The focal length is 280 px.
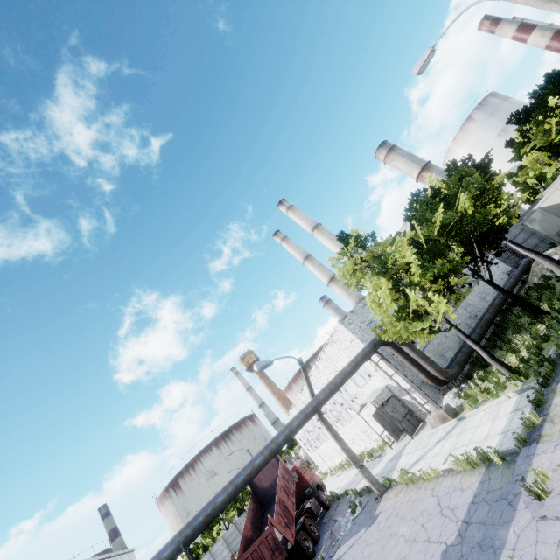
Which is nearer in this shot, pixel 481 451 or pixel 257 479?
pixel 481 451

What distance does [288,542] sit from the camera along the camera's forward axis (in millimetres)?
15062

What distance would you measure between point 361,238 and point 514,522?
39.0 feet

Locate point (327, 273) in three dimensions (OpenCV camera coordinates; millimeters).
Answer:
(8223, -1132, 48281)

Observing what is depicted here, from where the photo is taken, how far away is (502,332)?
17.6 m

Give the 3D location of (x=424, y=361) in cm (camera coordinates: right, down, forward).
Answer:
(835, 472, 1614)

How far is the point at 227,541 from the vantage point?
178 feet

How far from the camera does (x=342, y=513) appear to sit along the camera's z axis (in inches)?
682

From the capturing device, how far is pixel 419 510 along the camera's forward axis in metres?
10.1

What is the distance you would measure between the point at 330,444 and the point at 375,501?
17.5 meters

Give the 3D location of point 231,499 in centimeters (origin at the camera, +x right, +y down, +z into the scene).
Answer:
(-190, 856, 1093)

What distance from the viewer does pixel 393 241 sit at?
15961mm

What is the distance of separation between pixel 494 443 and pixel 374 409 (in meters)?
12.5

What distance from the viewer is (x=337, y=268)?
15.1 meters

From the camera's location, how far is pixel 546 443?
292 inches

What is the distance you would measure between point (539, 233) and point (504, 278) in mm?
4493

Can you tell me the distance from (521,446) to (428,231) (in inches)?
385

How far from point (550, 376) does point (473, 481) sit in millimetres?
4431

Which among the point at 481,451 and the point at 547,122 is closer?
the point at 481,451

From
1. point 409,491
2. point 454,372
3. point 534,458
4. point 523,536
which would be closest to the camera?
point 523,536

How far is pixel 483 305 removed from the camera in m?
22.7

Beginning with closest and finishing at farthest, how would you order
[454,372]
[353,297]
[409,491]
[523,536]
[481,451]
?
[523,536]
[481,451]
[409,491]
[454,372]
[353,297]

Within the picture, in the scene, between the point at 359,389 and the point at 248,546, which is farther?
the point at 359,389
